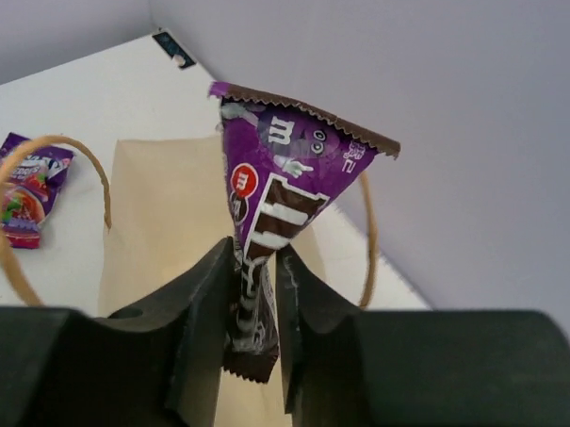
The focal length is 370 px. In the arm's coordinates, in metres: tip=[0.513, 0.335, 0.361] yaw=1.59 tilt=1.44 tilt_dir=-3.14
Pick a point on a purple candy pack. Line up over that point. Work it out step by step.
Purple candy pack: pixel (283, 191)
Where the gripper would land: (254, 247)
Offset right in the image ≈ 0.005 m
Offset up in the image ≈ 0.001 m
Image right, in the arm's axes = (cos(yaw), sin(yaw)) = (cos(1.59), sin(1.59)) = (-0.019, 1.000)
Image up, in the arm's axes = (-sin(yaw), cos(yaw)) = (-1.000, -0.019)
Move = offset right × image right + offset up × image up = 0.005 × (-0.019, 1.000) + 0.001 × (-1.000, -0.019) = (-0.001, 0.005) m
Goal = tip + move = (0.513, 0.335) + (-0.001, 0.005) = (0.512, 0.340) m
Length of the move = √((-0.001)² + 0.005²) = 0.005 m
Lined up before the move (within 0.02 m)? 0.005 < 0.02, so yes
